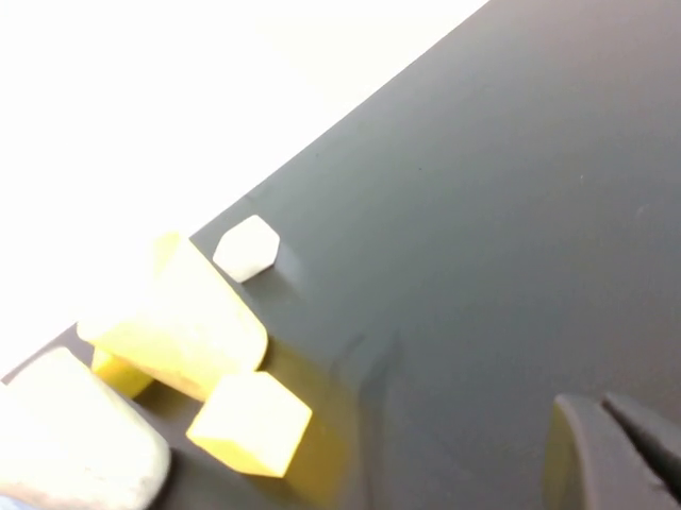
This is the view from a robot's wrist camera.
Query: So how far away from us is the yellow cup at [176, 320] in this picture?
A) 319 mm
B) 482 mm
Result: A
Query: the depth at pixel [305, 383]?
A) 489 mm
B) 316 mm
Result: B
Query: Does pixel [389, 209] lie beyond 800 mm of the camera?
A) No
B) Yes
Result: A
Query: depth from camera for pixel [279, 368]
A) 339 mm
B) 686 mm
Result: A
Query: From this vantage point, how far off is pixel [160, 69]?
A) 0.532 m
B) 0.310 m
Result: A
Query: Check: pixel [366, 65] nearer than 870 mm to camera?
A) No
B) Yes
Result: B
